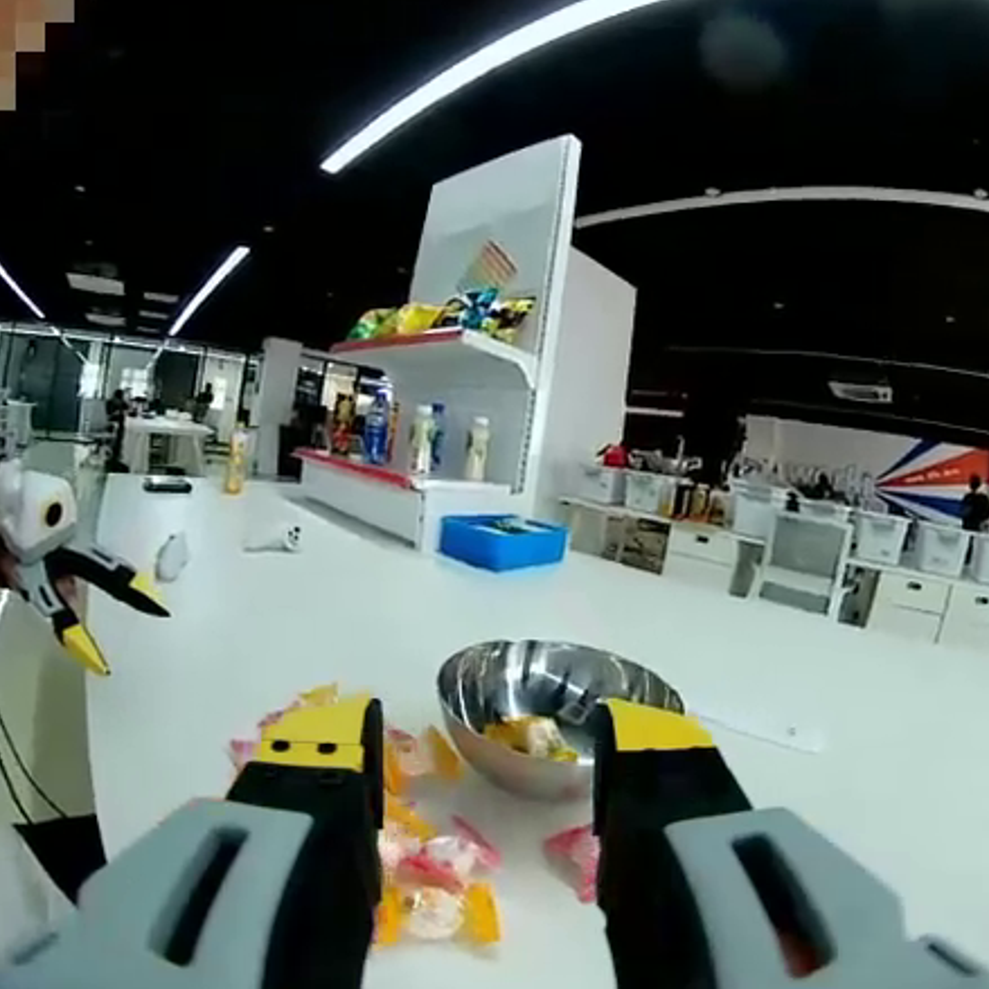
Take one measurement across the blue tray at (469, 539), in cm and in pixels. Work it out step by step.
Real size ~ 30.5 cm
Opposite edges: (440, 542), (564, 542)
Size in the image = 564 - 440 = 124 px
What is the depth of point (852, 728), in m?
0.41
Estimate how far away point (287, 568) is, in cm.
79.8
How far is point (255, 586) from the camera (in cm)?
67.5
